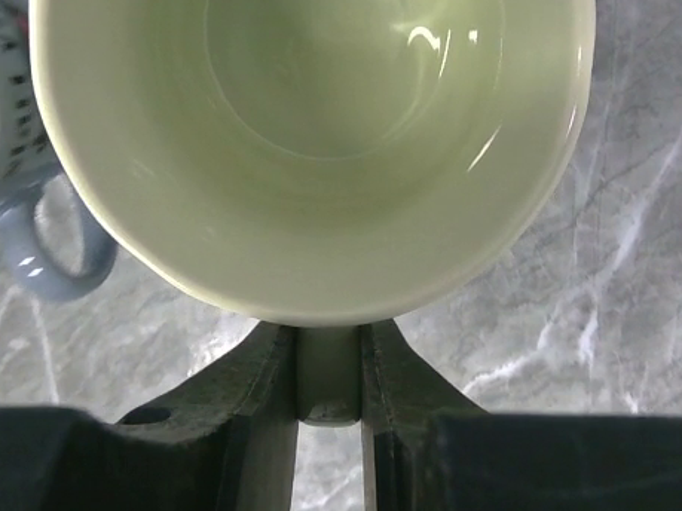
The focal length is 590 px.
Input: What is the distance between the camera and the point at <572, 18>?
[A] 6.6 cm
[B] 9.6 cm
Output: [B]
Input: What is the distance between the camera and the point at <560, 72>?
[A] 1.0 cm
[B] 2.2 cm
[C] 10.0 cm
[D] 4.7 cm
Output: [C]
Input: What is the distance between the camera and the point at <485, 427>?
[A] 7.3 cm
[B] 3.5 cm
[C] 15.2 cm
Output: [B]
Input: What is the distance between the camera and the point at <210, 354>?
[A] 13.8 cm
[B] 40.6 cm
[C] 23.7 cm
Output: [C]
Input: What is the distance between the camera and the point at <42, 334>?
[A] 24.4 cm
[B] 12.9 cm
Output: [A]
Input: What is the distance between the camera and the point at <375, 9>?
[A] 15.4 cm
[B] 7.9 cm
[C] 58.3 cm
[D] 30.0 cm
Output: [A]
